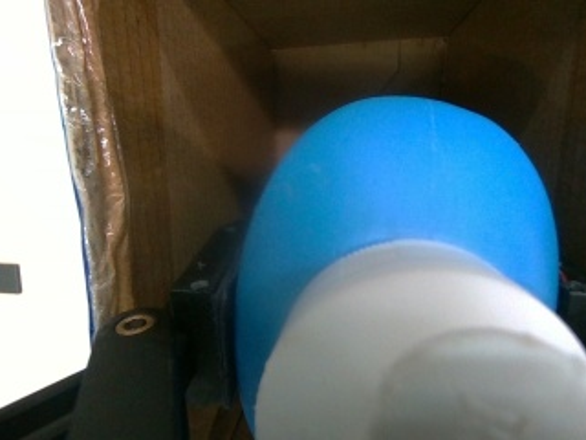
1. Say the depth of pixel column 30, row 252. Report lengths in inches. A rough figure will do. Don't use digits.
eleven inches
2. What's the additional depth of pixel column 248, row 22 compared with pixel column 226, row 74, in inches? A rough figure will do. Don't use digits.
one inch
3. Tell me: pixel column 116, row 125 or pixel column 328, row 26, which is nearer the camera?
pixel column 116, row 125
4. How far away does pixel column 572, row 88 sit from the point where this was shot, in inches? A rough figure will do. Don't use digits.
three inches
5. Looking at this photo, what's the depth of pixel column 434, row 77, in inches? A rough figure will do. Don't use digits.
eight inches
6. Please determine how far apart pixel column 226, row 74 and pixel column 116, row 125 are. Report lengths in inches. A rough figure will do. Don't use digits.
three inches
